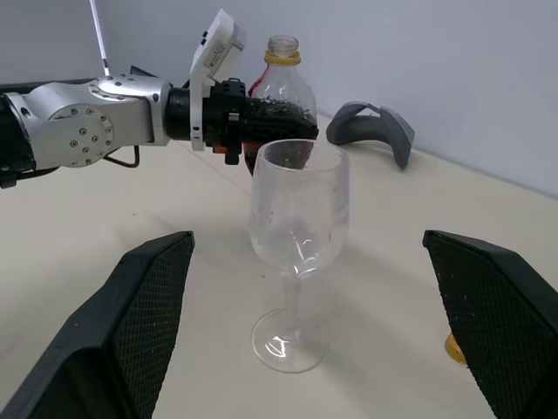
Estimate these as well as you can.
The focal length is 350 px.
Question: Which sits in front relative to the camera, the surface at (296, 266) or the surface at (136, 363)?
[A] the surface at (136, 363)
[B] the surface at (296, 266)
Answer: A

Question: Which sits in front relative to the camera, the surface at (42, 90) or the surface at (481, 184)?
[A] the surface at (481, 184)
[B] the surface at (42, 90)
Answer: B

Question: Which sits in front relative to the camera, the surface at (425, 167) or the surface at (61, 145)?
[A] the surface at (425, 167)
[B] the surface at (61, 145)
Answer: B

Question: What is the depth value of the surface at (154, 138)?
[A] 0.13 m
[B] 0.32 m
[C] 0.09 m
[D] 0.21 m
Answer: B

